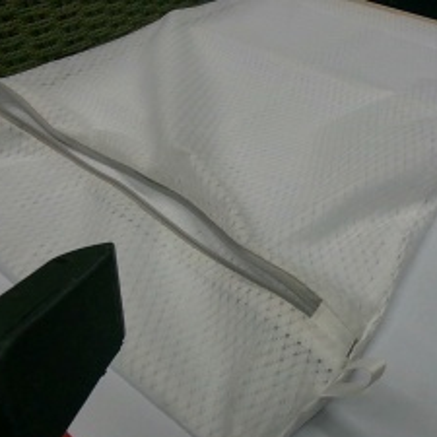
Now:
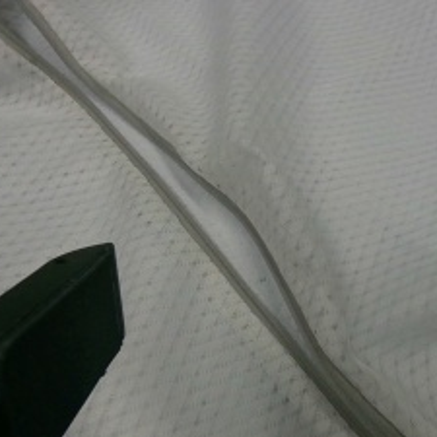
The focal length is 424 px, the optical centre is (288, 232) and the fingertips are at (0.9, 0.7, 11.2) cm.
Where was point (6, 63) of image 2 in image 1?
[1, 129]
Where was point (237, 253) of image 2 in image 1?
[181, 220]
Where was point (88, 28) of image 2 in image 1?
[57, 104]
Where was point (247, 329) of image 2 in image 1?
[191, 257]
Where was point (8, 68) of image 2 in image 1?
[2, 133]
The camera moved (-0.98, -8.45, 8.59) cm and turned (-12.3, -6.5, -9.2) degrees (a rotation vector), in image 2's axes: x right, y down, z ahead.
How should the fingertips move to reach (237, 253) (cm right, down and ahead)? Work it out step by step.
Same point in image 1: (181, 220)
Lens distortion: small
Corrected for the turn = (181, 220) rotated by (12.3, 6.5, 9.2) degrees = (239, 115)
Disparity in y = 115 − 253 = -138 px
Pixels from centre = 115 − 232 = -117 px
Depth = (focal length × move down − pixels from centre × move ahead) ÷ disparity = (424 × (-8.45) − (-117) × 8.59) ÷ (-138) = (-3582.8 − (-1005.03)) ÷ (-138) = -2577.77 ÷ (-138) = 18.7 cm
Right of the camera = (x − centre x) × depth ÷ focal length = (237 − 288) × 18.7 ÷ 424 = -2.2 cm
Down from the camera = (y − centre y) × depth ÷ focal length = (253 − 232) × 18.7 ÷ 424 = 0.9 cm
Offset = (right, down, depth) − fingertips = (-2.2, 0.9, 18.7) − (0.9, 0.7, 11.2) = (-3.1, 0.2, 7.5) cm
Between the fingers? no
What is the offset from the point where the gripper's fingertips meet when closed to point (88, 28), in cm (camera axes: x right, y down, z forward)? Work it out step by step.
Same point in image 1: (57, 104)
Lens distortion: small
Corrected for the turn = (57, 104) rotated by (12.3, 6.5, 9.2) degrees = (128, -28)
Disparity in y = -28 − 28 = -56 px
Pixels from centre = -28 − 232 = -260 px
Depth = (focal length × move down − pixels from centre × move ahead) ÷ disparity = (424 × (-8.45) − (-260) × 8.59) ÷ (-56) = (-3582.8 − (-2233.4)) ÷ (-56) = -1349.4 ÷ (-56) = 24.1 cm
Right of the camera ≈ -11.5 cm
Down from the camera ≈ -11.7 cm
Offset = (right, down, depth) − fingertips = (-11.5, -11.7, 24.1) − (0.9, 0.7, 11.2) = (-12.4, -12.4, 12.9) cm
Between the fingers? no
